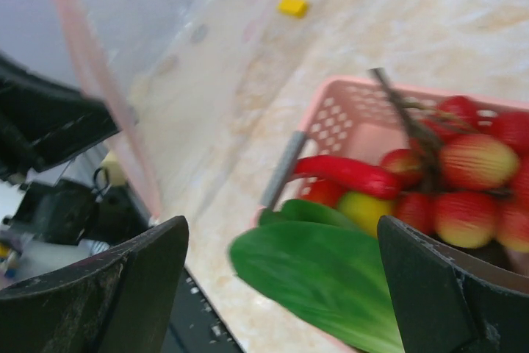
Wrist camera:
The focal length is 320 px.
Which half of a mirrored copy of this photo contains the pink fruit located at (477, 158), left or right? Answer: left
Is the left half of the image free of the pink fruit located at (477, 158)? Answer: yes
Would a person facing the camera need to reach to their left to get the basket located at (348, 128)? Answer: yes
